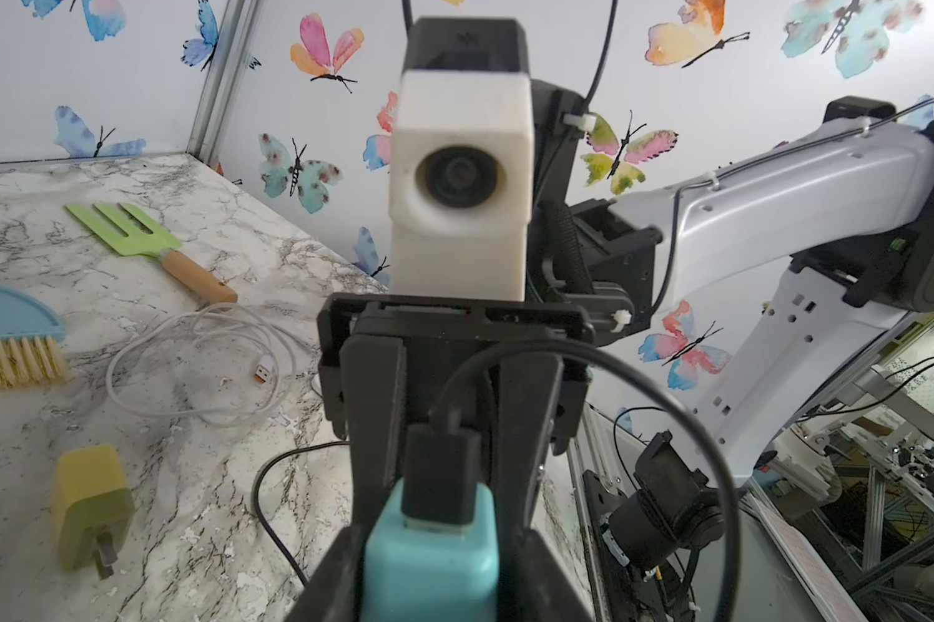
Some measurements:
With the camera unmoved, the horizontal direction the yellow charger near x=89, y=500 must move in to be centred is right.
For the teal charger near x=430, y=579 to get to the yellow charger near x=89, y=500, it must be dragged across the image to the left.
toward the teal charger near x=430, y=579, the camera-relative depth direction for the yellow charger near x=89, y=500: closer
